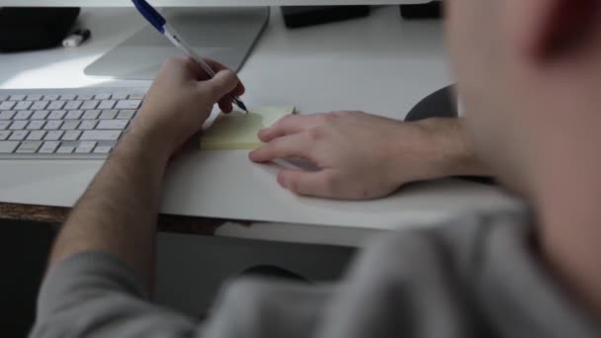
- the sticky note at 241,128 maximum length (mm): 88
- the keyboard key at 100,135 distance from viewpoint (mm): 820
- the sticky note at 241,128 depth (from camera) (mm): 833
